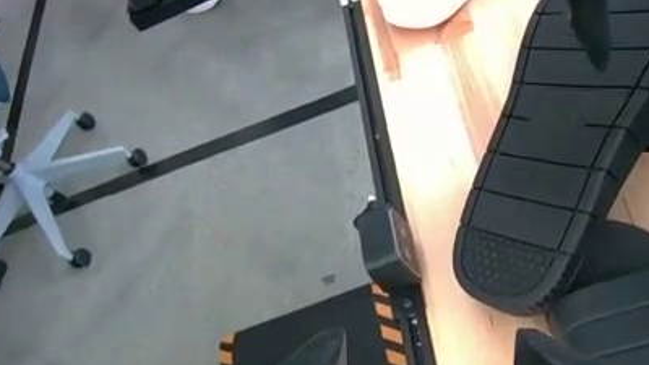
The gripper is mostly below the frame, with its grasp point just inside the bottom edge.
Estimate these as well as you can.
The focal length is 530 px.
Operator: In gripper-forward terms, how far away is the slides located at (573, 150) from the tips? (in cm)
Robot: 22.2 cm.
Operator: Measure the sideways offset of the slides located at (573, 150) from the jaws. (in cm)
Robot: Right: 9.5 cm.
